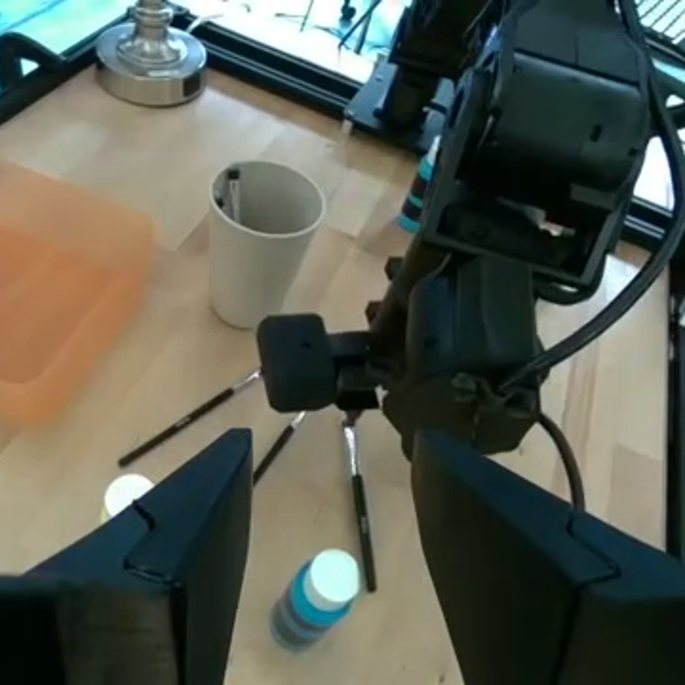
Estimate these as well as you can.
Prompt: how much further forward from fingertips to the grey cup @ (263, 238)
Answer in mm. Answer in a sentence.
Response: Projected onto the approach axis, the distance from the fingertips to the grey cup @ (263, 238) comes to 328 mm.

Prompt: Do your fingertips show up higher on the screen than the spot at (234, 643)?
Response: Yes.

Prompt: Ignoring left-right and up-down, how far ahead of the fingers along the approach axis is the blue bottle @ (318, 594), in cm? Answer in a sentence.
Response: For the fingertips to be even with the blue bottle @ (318, 594), the arm must advance 15.1 cm.

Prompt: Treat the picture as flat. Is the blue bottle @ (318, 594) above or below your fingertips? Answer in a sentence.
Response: The blue bottle @ (318, 594) appears below the fingertips in the picture.

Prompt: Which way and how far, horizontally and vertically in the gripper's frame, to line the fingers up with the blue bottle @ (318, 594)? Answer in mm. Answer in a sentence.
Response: The in-plane displacement from the gripper axis to the blue bottle @ (318, 594) amounts to 12 mm right and 166 mm down.

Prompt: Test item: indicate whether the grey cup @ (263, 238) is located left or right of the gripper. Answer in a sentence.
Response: To bring the tool in line with the grey cup @ (263, 238), nudge it left.

